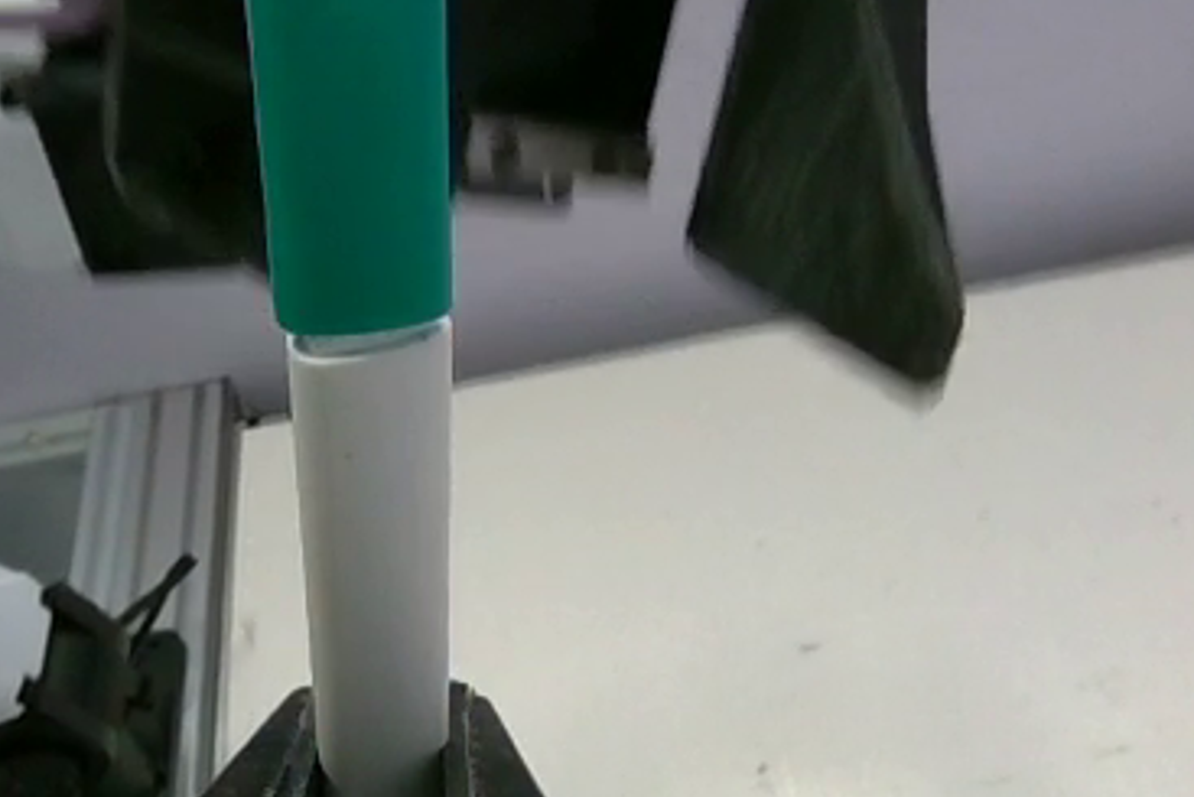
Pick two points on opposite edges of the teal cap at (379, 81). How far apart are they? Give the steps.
Physical size ≈ 1.3 cm
Opposite edges: (256, 84), (448, 80)
Apparent size = sqrt((448 - 256)^2 + (84 - 80)^2) = 192 px
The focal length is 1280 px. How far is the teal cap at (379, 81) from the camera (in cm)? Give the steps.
Depth = focal length * physical size / apparent size = 1280 * 1.3 / 192 = 8.7 cm
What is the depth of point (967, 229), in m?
0.79
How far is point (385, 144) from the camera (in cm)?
8.8
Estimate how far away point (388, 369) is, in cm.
9.9
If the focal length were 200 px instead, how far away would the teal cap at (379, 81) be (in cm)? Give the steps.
Depth = focal length * physical size / apparent size = 200 * 1.3 / 192 = 1.4 cm
